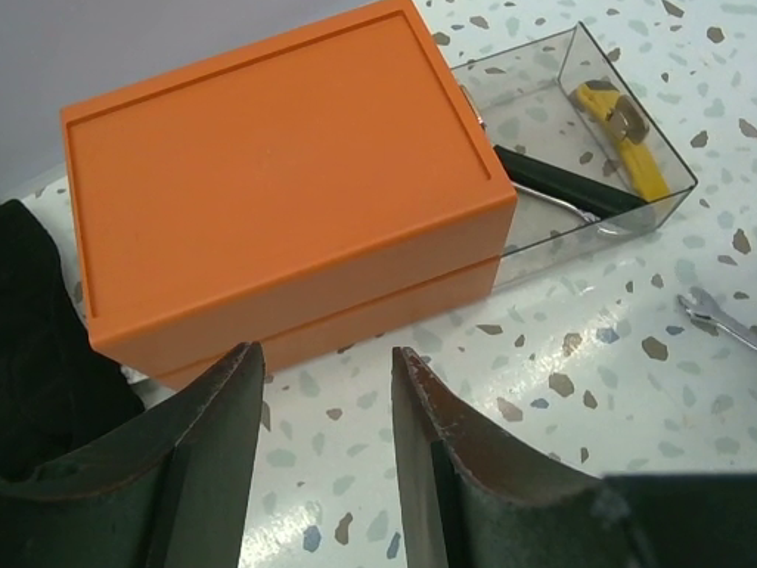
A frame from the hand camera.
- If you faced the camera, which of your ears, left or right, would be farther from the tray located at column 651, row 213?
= right
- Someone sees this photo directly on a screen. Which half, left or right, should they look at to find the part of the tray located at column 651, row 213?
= right
